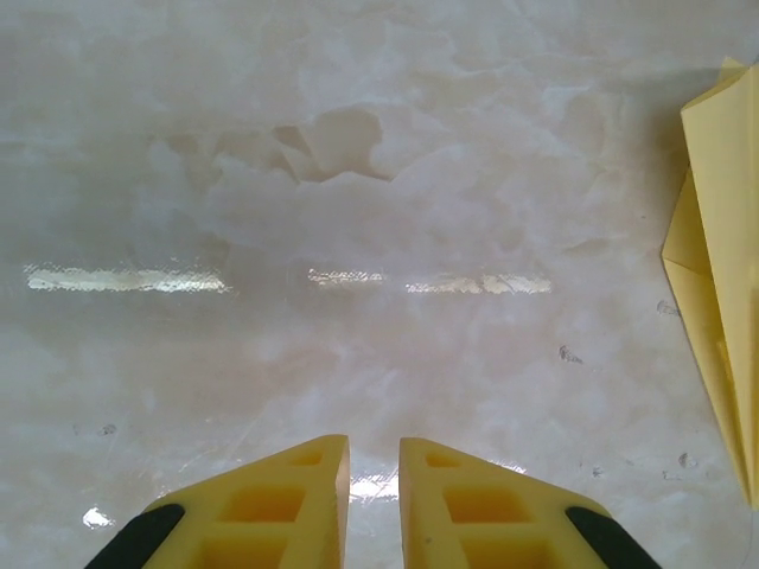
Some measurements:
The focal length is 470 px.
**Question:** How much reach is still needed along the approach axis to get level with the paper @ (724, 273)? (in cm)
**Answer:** Something like 11.1 cm.

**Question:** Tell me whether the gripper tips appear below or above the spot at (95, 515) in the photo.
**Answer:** In the photo, the gripper tips are above the spot at (95, 515).

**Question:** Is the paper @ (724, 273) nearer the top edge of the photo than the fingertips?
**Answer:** Yes.

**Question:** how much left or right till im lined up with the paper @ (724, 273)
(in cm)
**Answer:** Maybe 14.8 cm right.

